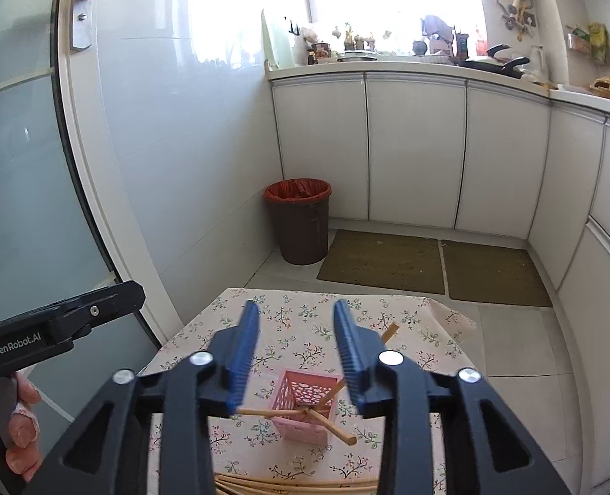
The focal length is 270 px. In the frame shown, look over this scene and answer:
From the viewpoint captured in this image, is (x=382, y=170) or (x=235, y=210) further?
(x=382, y=170)

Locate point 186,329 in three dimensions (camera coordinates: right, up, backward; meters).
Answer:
(-0.246, -0.174, -0.500)

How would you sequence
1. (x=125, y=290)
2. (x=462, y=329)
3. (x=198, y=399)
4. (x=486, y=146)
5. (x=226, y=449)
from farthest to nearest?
(x=486, y=146) → (x=462, y=329) → (x=226, y=449) → (x=125, y=290) → (x=198, y=399)

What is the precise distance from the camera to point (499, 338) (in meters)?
0.65

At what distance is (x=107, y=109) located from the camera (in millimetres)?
379

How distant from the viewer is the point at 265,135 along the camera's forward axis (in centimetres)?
101.2

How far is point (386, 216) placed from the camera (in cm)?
115.1

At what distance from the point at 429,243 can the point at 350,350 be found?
3.861ft

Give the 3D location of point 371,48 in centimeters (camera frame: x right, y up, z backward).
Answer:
(40.3, 116.2, -120.1)

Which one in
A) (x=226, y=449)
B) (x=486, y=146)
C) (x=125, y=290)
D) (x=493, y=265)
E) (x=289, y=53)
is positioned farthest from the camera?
(x=289, y=53)

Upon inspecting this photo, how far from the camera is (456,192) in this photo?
96.6 centimetres

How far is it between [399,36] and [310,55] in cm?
55.8

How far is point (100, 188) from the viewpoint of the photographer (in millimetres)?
319

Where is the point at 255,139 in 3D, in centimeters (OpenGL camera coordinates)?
(-18.7, 41.4, -95.1)

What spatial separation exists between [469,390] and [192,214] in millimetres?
749

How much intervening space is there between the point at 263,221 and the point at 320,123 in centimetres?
47.5

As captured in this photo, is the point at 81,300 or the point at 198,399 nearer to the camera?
the point at 198,399

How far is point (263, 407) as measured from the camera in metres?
0.36

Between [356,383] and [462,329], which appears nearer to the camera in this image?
[356,383]

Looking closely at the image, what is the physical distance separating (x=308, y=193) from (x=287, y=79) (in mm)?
504

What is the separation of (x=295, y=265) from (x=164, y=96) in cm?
80.0

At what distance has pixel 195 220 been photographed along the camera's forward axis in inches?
28.26

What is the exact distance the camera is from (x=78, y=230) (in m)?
0.30
